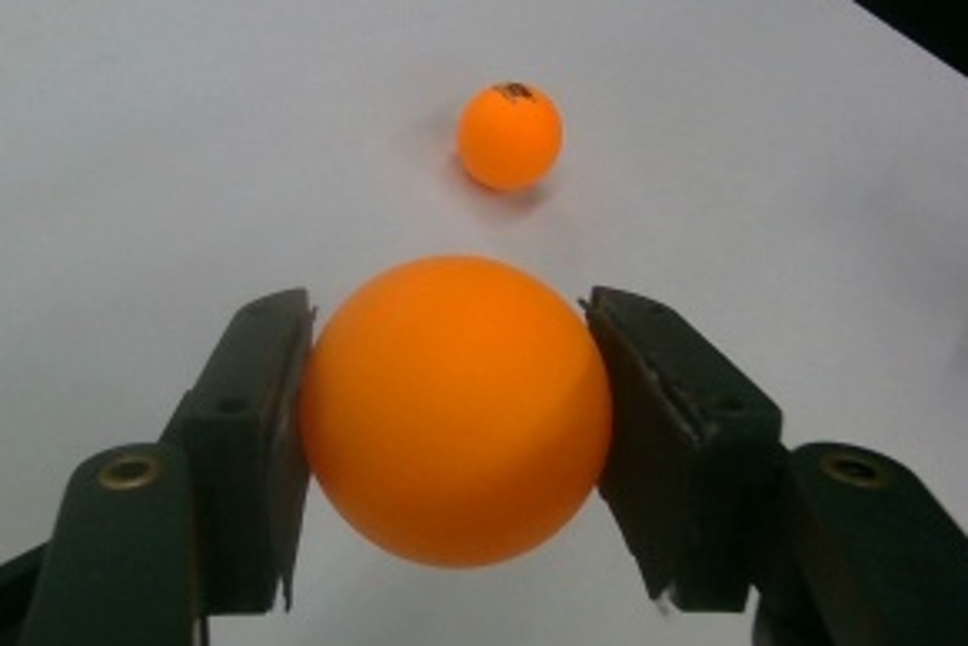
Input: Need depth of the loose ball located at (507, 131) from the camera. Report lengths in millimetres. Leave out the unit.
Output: 261
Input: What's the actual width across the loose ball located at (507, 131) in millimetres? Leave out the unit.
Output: 39
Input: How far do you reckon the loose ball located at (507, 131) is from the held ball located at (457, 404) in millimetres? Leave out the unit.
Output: 209
